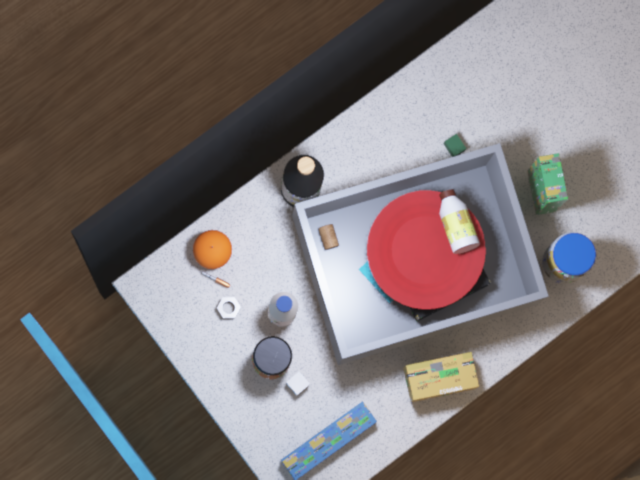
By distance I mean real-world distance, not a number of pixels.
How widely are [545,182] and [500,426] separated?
115.4cm

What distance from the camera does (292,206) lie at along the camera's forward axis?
15.485ft

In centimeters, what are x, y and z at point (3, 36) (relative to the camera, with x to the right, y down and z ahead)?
(-72.9, -46.9, 566.0)

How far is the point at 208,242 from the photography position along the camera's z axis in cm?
464.4

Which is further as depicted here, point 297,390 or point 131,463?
point 297,390

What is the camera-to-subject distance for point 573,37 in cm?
479.1

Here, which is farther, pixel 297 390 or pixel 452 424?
pixel 452 424

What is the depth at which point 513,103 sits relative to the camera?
15.650 feet

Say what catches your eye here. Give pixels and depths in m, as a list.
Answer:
- block (454, 145): 4.721 m
- plate (421, 253): 4.630 m

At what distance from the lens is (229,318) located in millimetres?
4694

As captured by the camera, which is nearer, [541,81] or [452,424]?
[541,81]

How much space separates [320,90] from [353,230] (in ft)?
1.13

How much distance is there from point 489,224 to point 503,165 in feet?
0.62

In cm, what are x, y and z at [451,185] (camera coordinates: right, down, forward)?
(25.4, -10.5, 474.2)

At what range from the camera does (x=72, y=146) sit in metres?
5.63

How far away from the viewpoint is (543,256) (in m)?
4.72

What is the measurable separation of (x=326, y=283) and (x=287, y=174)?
21.4cm

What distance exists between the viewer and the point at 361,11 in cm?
570.2
